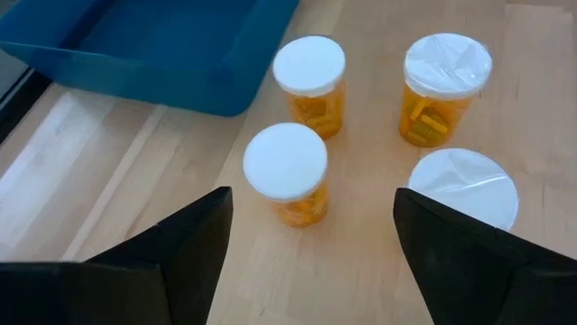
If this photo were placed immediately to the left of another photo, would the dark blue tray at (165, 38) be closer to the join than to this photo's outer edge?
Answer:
no
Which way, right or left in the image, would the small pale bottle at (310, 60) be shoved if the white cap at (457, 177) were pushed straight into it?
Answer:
left
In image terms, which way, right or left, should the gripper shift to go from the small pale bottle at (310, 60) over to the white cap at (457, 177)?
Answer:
right
